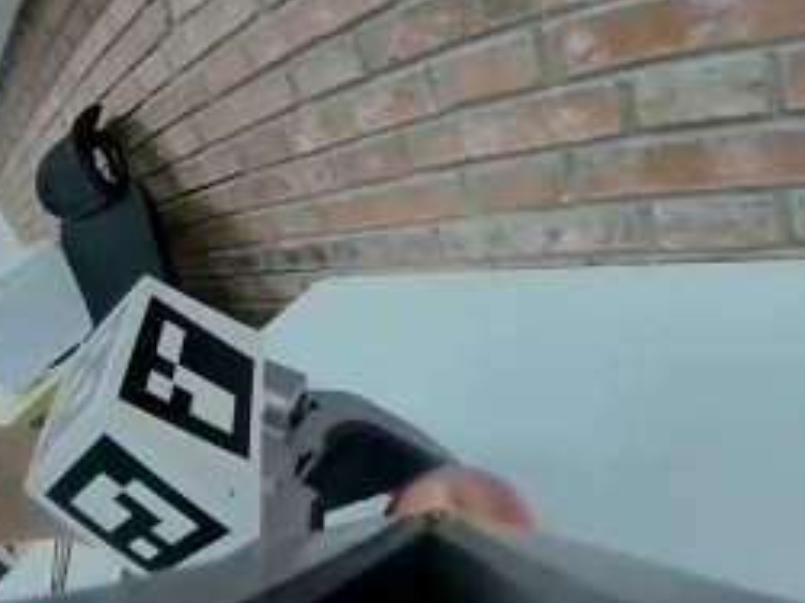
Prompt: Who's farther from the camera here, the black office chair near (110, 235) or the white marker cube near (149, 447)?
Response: black office chair

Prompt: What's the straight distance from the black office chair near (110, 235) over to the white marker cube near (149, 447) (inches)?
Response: 31.4

